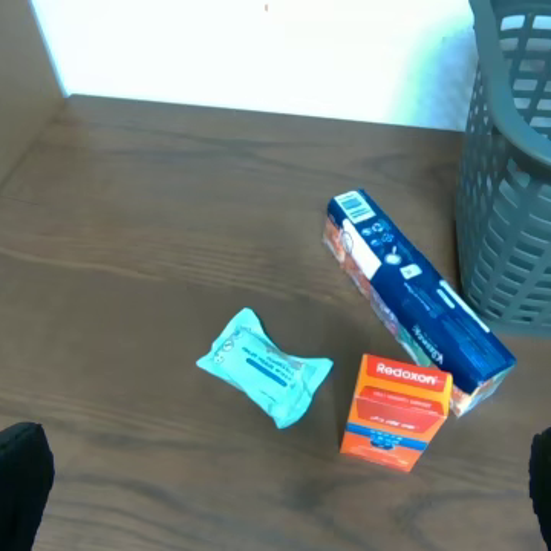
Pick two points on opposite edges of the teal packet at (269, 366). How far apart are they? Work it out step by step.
True size ≈ 11.8 cm
Edges: (222, 330), (311, 398)
Apparent size = √((311 − 222)² + (398 − 330)²) = 112 px
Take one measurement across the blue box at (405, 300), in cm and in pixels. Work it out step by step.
True size ≈ 8.0 cm
Edges: (381, 320), (439, 275)
Apparent size = √((439 − 381)² + (320 − 275)²) = 73 px
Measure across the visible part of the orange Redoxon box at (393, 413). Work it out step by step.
True size ≈ 6.5 cm
Edges: (354, 404), (440, 424)
Apparent size = √((440 − 354)² + (424 − 404)²) = 88 px
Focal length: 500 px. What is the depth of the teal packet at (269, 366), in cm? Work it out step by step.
Depth = focal length × true size / apparent size = 500 × 11.8 / 112 = 52.7 cm
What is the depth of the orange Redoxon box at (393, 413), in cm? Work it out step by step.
Depth = focal length × true size / apparent size = 500 × 6.5 / 88 = 36.9 cm
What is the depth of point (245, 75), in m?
0.762
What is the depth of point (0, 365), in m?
0.544
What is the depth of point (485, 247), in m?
0.464
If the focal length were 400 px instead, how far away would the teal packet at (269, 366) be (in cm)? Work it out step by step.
Depth = focal length × true size / apparent size = 400 × 11.8 / 112 = 42.1 cm
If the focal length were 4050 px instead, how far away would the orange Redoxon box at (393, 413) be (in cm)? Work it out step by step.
Depth = focal length × true size / apparent size = 4050 × 6.5 / 88 = 299.1 cm
